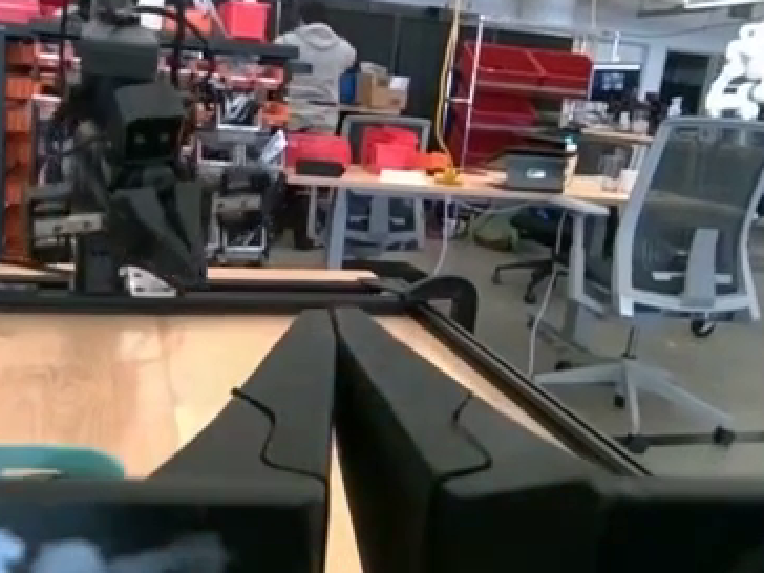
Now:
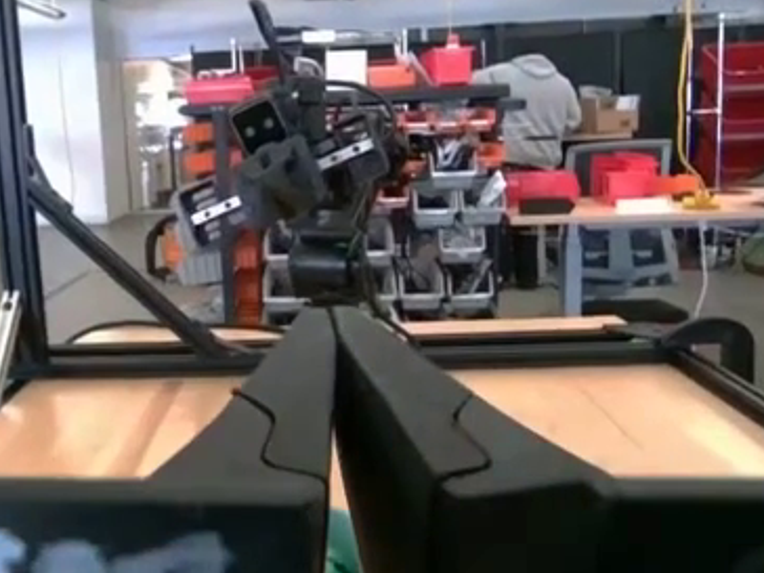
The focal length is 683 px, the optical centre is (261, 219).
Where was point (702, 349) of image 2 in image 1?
[437, 303]
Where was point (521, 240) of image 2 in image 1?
[295, 198]
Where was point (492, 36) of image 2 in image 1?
[288, 0]
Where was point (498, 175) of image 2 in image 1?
[280, 134]
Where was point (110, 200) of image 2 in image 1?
out of view
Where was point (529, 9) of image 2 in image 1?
out of view
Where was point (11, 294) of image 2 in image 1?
out of view
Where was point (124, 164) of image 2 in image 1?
out of view
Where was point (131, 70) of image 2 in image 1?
out of view
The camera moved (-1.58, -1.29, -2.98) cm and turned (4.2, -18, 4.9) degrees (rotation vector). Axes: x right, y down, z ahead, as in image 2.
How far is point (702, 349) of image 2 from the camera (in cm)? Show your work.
Match in image 1: (437, 303)
Lens distortion: small
Without the rotation = (437, 303) rotated by (-4.2, 18, -4.9) degrees = (710, 343)
Shift in x = 710 - 702 = 8 px, too small to triangulate
Estimated depth: about 72.8 cm
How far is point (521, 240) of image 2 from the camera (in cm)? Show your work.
Match in image 1: (295, 198)
Lens distortion: small
Without the rotation = (295, 198) rotated by (-4.2, 18, -4.9) degrees = (521, 236)
Shift in y = 236 - 240 = -4 px, too small to triangulate
Estimated depth: about 308.1 cm
